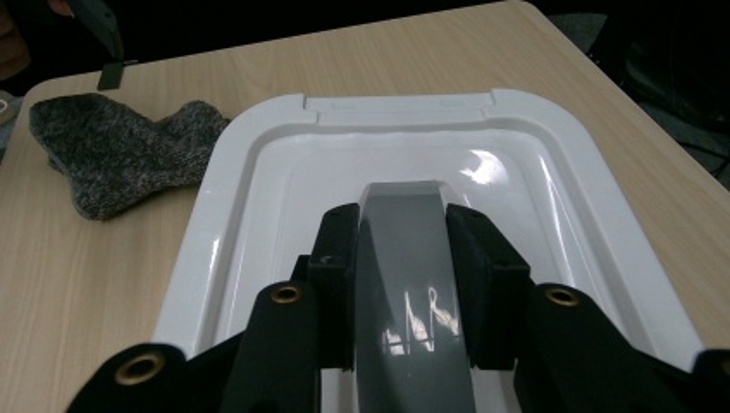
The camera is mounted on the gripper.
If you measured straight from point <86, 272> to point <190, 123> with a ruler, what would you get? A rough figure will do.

140 mm.

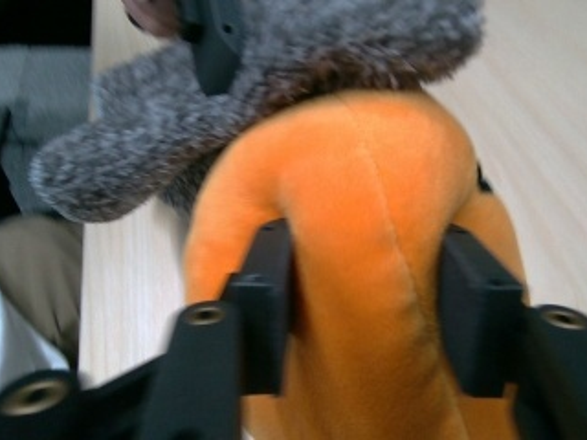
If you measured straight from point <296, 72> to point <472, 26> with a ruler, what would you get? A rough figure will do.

46 mm.

